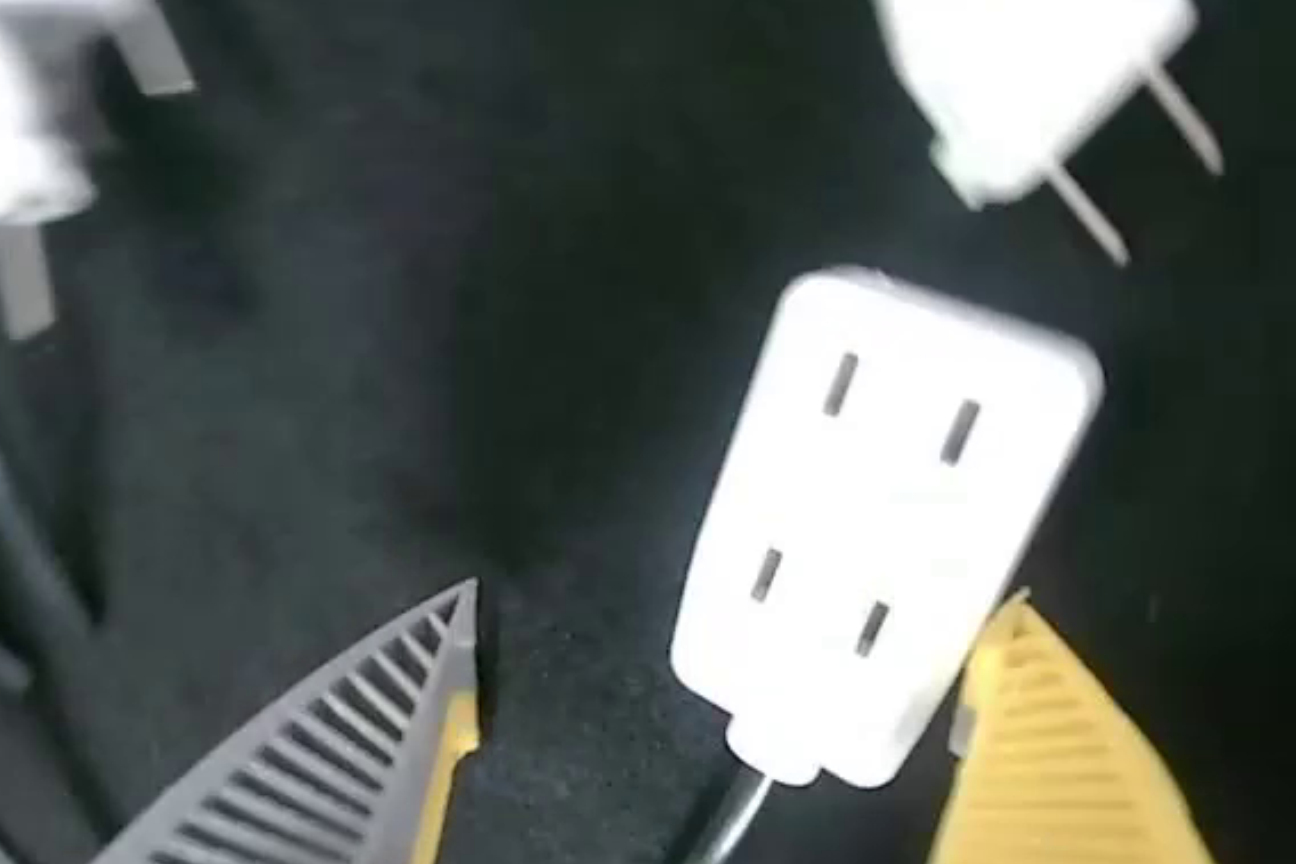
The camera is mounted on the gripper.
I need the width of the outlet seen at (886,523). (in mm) Somewhere near 34mm.
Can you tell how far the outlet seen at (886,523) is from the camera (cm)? That's 11.8cm.
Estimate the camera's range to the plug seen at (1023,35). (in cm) Looks like 11.0cm.
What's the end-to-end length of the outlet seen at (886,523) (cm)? It's about 6.3cm long.
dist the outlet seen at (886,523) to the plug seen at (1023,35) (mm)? That's roughly 54mm.
